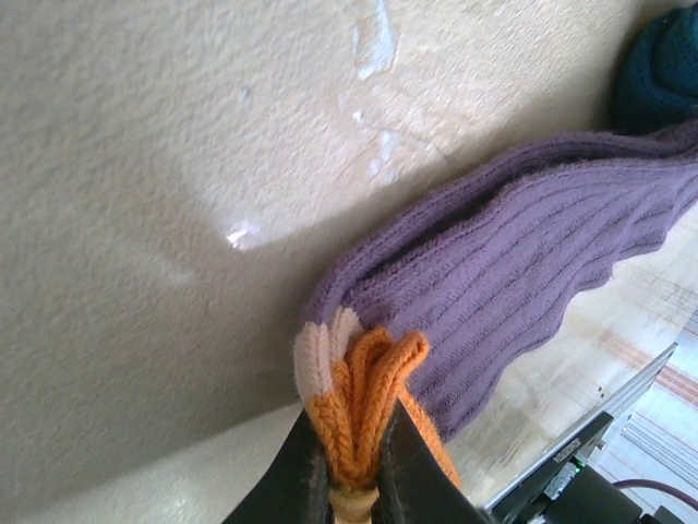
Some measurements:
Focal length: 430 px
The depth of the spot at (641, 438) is 610 mm.
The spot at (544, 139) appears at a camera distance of 102 mm.
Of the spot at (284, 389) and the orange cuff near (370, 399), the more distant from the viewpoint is the spot at (284, 389).
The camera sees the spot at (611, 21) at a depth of 103 mm.
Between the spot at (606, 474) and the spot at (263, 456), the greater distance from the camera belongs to the spot at (606, 474).
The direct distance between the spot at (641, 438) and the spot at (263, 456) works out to 712 mm.
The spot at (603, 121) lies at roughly 127 mm from the camera.
